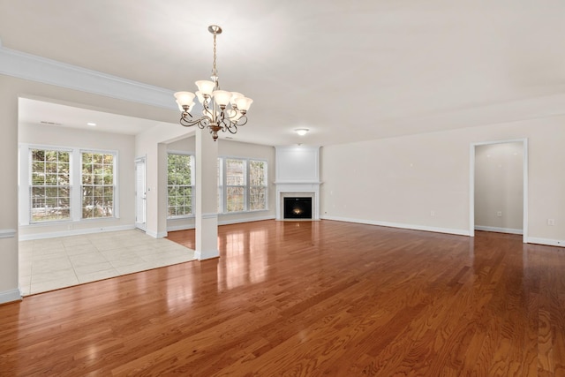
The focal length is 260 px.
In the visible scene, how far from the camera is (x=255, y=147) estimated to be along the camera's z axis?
8.82 meters

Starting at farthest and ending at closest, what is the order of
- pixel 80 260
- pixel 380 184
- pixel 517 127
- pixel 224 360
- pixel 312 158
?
pixel 312 158, pixel 380 184, pixel 517 127, pixel 80 260, pixel 224 360

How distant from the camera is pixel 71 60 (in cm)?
285

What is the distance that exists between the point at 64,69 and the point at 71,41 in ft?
2.25

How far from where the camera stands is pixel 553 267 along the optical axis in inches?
150

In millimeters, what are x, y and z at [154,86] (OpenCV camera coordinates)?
(-1809, -1442, 3592)

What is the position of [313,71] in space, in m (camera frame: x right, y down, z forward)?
(0.39, -1.43, 3.14)

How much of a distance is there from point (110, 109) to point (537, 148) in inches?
308

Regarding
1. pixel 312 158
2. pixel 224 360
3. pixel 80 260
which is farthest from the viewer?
pixel 312 158

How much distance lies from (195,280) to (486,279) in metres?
3.86

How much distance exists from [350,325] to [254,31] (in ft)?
9.14

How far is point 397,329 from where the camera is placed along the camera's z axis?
2240 mm

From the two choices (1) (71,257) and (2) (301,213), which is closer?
(1) (71,257)

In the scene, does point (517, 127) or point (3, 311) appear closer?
point (3, 311)

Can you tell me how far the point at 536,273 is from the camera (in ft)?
11.8

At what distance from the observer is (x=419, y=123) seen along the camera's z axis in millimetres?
5691

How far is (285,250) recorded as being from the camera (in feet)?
16.1

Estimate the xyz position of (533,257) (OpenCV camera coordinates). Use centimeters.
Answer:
(430, 118, 436)

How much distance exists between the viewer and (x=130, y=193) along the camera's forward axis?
7.23 meters

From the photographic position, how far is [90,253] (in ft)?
15.2

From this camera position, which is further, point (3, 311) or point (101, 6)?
point (3, 311)

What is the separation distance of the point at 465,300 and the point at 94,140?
8232mm

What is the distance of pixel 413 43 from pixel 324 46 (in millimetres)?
878
